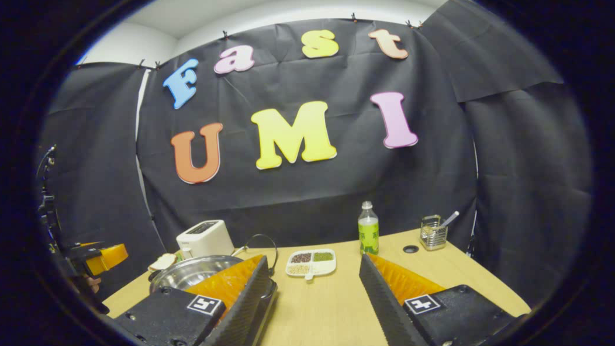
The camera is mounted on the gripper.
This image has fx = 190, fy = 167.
the spot at (404, 72) farther than the spot at (193, 289) by	65 cm
the spot at (165, 126) distance to camera	71 cm
farther target (the spot at (346, 189), the spot at (360, 256))	The spot at (346, 189)
the spot at (423, 72) observed depth	71 cm
3D distance between the spot at (360, 256) and the spot at (340, 154)	48 cm
